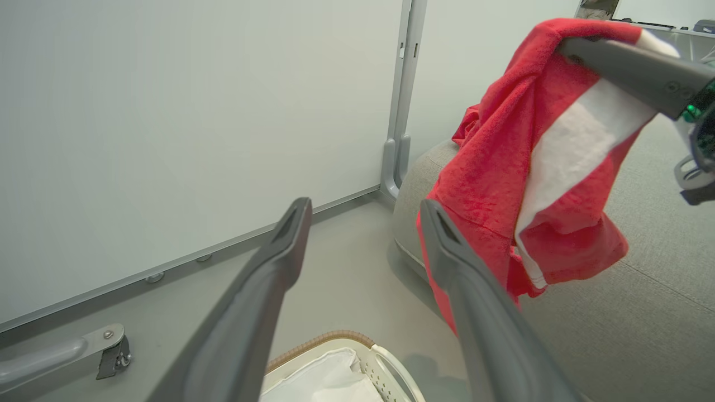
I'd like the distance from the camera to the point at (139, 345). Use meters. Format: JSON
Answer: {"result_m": 0.516}
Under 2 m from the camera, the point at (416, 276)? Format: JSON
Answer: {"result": true}
